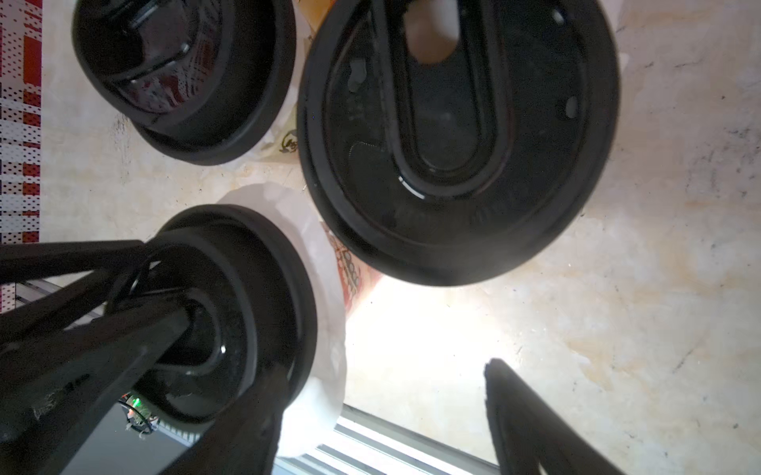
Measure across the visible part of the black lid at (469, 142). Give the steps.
Real size ≈ 8.0 cm
Endpoints: (299, 142), (610, 142)
Apparent size = 610 - 299 = 311 px
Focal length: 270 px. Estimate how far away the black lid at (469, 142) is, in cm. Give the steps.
Depth = focal length * real size / apparent size = 270 * 8.0 / 311 = 6.9 cm
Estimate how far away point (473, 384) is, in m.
0.26
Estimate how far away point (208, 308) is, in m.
0.10
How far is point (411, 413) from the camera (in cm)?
27.6
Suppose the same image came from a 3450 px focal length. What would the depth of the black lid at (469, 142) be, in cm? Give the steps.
Depth = focal length * real size / apparent size = 3450 * 8.0 / 311 = 88.7 cm
